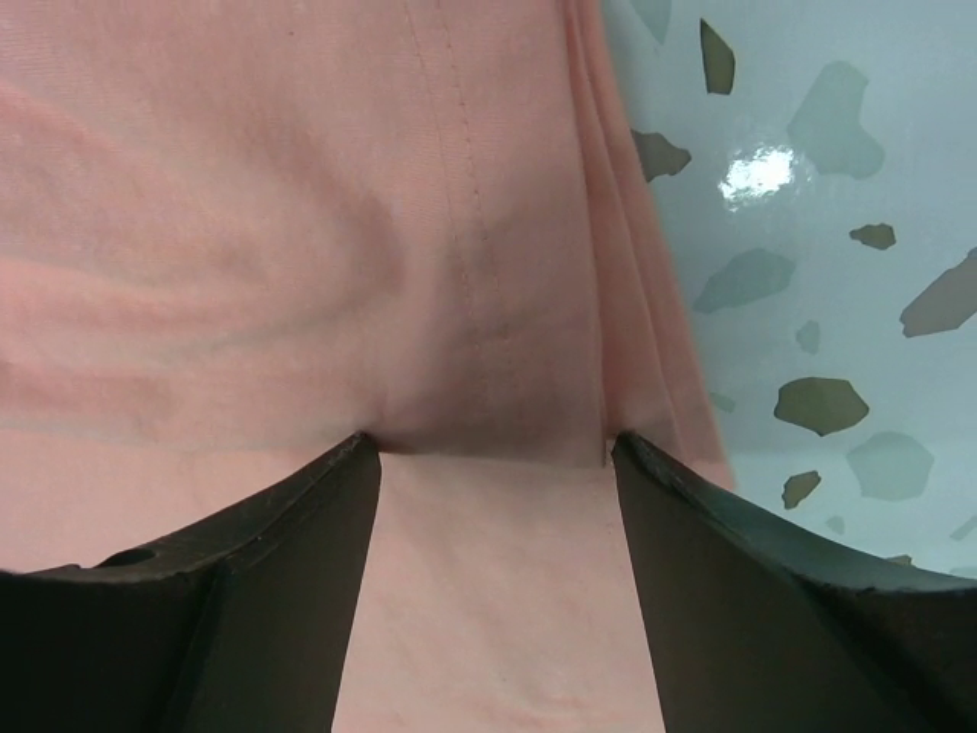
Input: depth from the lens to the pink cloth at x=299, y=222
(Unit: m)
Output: 0.13 m
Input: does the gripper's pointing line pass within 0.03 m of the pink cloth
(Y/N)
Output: N
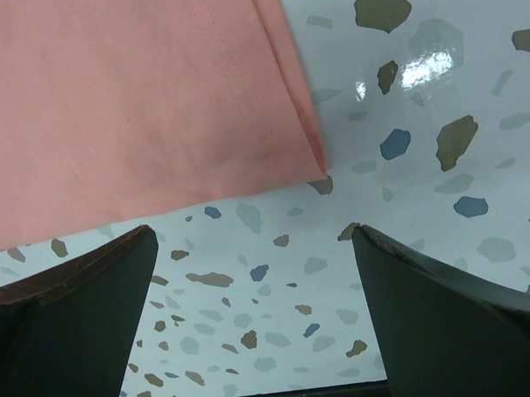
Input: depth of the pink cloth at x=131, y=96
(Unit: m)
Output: 0.17 m
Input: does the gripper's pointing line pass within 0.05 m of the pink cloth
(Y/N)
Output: N
